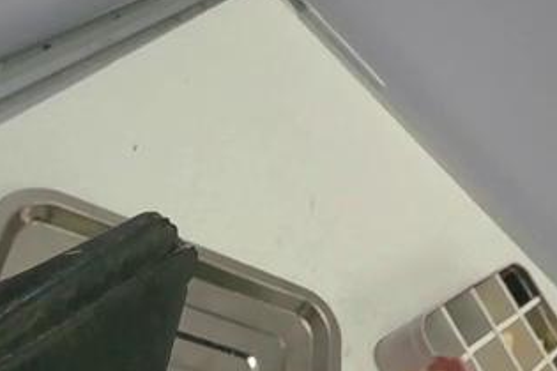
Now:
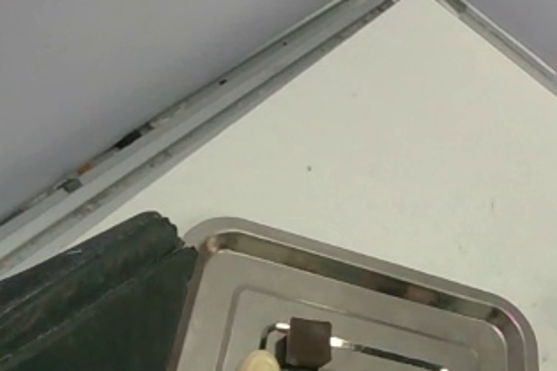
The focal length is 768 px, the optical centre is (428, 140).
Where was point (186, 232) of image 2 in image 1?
[1, 199]
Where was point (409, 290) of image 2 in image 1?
[226, 279]
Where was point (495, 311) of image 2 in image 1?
[306, 305]
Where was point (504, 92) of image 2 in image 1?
[334, 95]
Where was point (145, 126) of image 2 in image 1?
out of view
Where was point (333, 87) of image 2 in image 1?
[167, 68]
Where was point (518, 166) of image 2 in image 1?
[340, 168]
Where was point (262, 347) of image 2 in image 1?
hidden
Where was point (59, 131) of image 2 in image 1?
out of view
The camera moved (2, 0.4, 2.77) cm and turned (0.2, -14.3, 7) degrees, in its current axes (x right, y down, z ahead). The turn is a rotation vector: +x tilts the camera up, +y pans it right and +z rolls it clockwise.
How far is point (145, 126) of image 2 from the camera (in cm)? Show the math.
Same point in image 1: out of view, so can't triangulate
Estimated depth: about 57.8 cm
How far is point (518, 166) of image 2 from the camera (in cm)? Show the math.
Same point in image 1: (340, 168)
Lens distortion: small
With the camera's turn undone = (340, 168) rotated by (-0.2, 14.3, -7) degrees = (536, 170)
Parallax in x = 536 - 518 = 18 px
Pixels from centre = 536 - 428 = 108 px
Depth = (focal length * move right - pixels from centre * move ahead) / parallax = (768 * 2 - 108 * 2.77) / 18 = (1536 - 299.16) / 18 = 1236.84 / 18 = 68.7 cm
